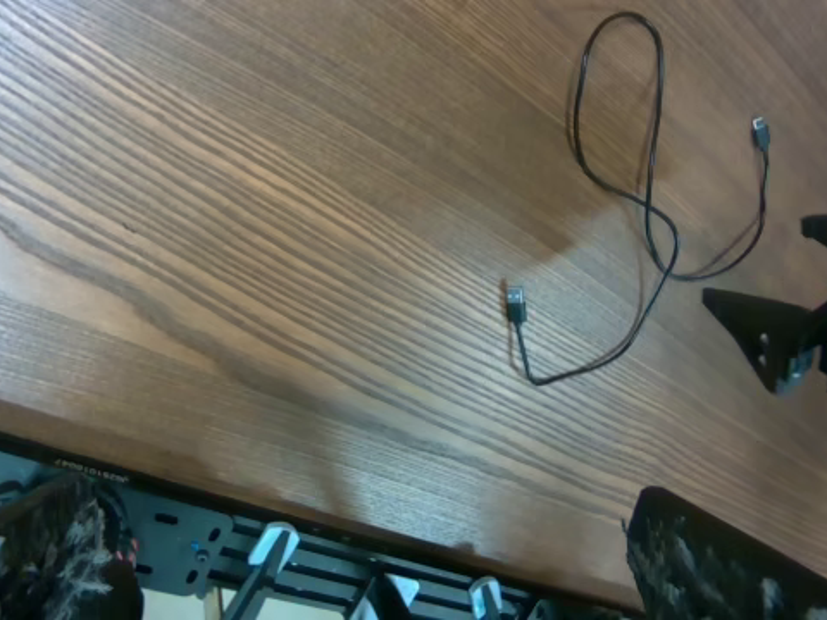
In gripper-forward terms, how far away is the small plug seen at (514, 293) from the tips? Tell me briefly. 323 millimeters along the approach axis.
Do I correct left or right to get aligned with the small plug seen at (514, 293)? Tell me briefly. Right, that's it.
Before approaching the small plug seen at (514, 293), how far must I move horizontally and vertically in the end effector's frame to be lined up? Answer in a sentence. It's 110 millimeters to the right and 106 millimeters down in the gripper's frame.
